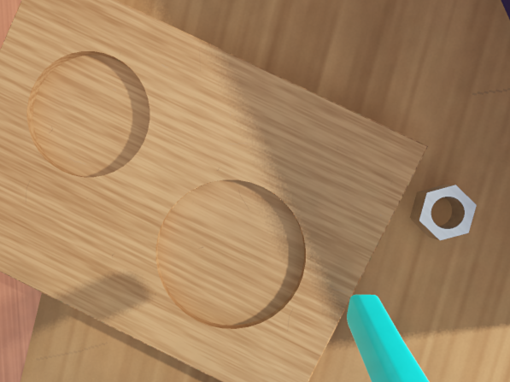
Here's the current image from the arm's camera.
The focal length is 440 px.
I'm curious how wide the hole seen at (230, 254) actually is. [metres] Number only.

0.050

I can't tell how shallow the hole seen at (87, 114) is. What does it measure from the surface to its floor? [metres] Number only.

0.005

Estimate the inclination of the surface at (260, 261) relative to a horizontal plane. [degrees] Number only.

0

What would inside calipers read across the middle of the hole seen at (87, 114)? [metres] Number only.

0.042

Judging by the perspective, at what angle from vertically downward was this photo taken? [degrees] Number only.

2

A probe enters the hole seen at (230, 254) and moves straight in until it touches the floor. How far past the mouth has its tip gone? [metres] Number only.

0.004

